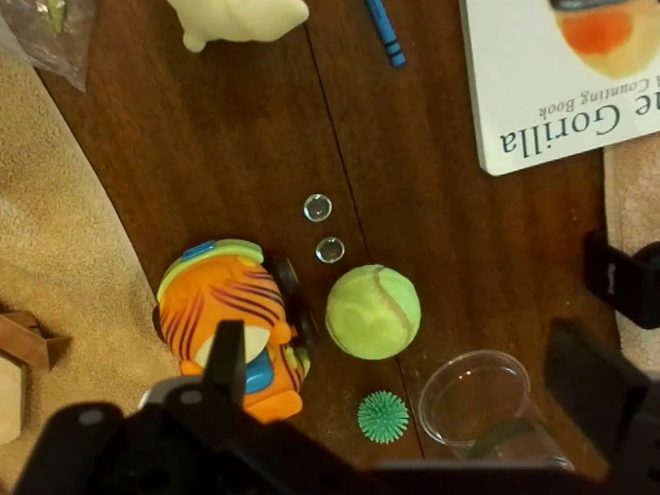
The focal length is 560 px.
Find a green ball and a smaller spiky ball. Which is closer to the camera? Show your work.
Green ball: pixel (373, 312), depth ~ 34.9 cm
Smaller spiky ball: pixel (384, 417), depth ~ 42.0 cm
Comparison: 34.9 < 42.0
Answer: green ball
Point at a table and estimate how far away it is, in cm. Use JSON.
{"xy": [451, 238], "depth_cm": 40.1}
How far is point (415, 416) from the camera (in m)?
0.46
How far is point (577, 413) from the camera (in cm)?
14.3
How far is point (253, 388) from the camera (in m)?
0.36
